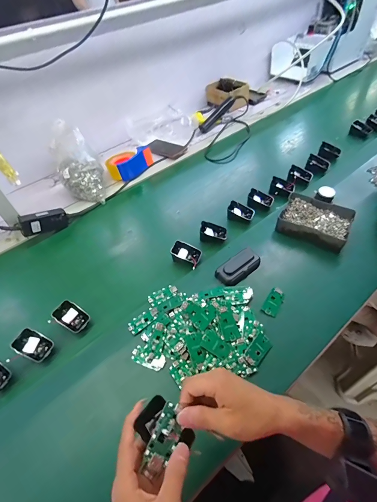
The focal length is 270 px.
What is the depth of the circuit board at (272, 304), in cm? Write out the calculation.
Edges: (279, 289), (266, 315)
Real span ≈ 6.0 cm
Span in the image = √((279 − 266)² + (315 − 289)²) = 29 px
Depth = focal length × real span / span in the image = 270 × 6.0 / 29 = 55.9 cm
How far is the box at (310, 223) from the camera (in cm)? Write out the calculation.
Edges: (282, 210), (349, 232)
Real span ≈ 17.7 cm
Span in the image = √((349 − 282)² + (232 − 210)²) = 71 px
Depth = focal length × real span / span in the image = 270 × 17.7 / 71 = 67.3 cm
